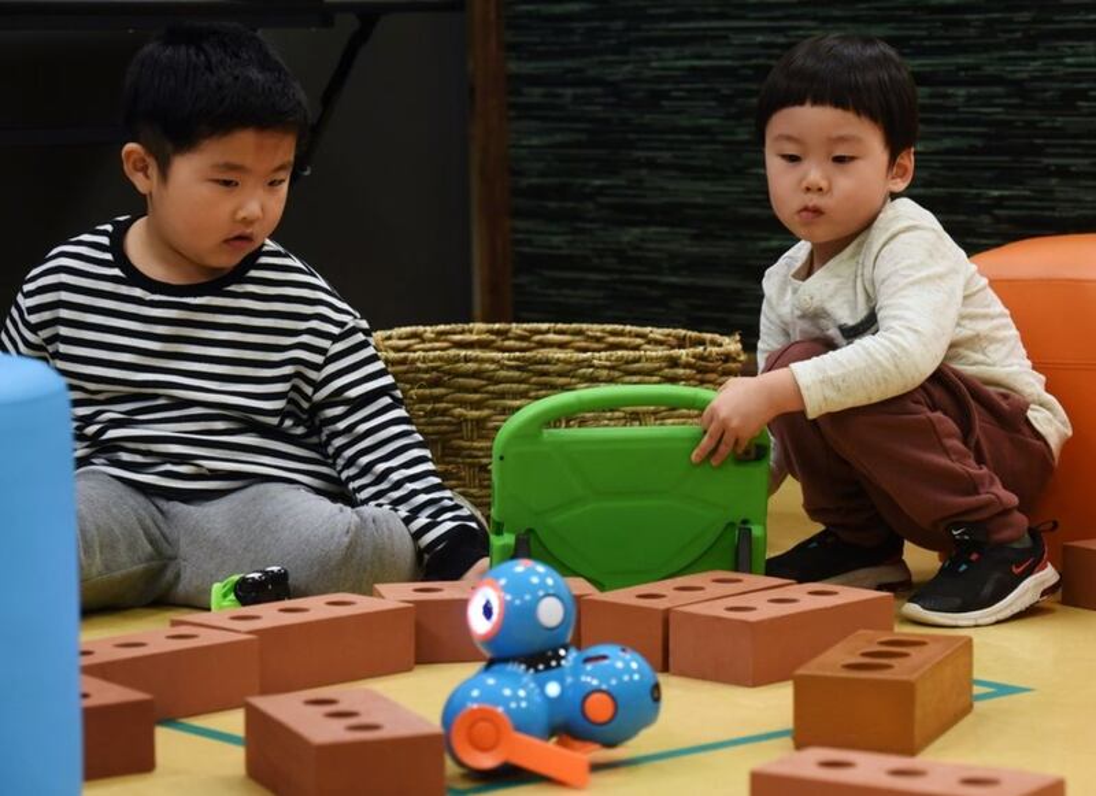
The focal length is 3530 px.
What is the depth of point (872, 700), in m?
2.75
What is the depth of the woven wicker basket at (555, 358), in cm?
379.2
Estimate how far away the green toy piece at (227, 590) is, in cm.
327.9
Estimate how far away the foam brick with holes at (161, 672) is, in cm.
289.4
